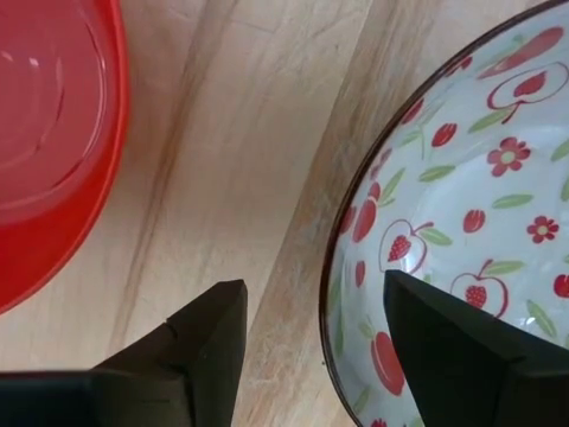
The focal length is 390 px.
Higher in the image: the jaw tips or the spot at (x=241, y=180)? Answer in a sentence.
In the image, the spot at (x=241, y=180) appears higher than the jaw tips.
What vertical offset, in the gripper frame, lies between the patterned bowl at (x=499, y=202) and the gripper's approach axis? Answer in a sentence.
Moving 2.0 cm up aligns it.
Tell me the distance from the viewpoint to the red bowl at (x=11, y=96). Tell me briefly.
Maybe 11.3 cm.
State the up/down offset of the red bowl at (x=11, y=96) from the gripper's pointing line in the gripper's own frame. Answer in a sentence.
I'd say 5.1 cm up.
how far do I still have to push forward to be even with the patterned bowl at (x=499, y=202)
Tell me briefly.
1.5 cm more.
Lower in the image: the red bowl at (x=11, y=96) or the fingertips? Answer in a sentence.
In the image, the fingertips appear lower than the red bowl at (x=11, y=96).
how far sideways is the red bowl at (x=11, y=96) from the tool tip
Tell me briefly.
Looks like 8.9 cm left.
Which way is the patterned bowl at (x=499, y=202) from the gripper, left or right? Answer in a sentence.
I'd say right.
